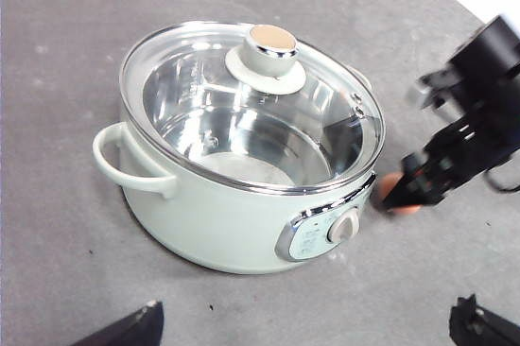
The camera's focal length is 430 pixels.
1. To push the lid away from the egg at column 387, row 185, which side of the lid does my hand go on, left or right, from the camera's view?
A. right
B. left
A
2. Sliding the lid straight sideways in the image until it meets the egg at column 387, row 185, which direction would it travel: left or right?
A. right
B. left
A
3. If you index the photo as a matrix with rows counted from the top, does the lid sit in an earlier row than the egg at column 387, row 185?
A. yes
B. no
A
